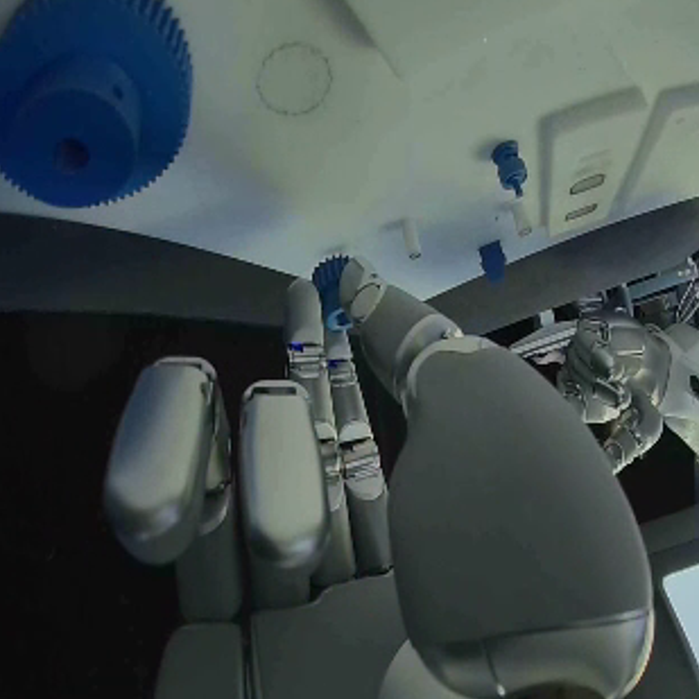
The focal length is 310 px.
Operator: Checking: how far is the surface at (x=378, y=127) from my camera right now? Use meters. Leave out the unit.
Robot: 0.108
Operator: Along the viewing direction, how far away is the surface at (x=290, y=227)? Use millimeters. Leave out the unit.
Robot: 155
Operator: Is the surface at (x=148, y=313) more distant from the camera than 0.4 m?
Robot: No.
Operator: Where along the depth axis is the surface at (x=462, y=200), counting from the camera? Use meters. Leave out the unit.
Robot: 0.163
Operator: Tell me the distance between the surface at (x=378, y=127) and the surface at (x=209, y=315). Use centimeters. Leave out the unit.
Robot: 17.4
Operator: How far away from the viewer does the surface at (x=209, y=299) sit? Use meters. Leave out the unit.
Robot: 0.206
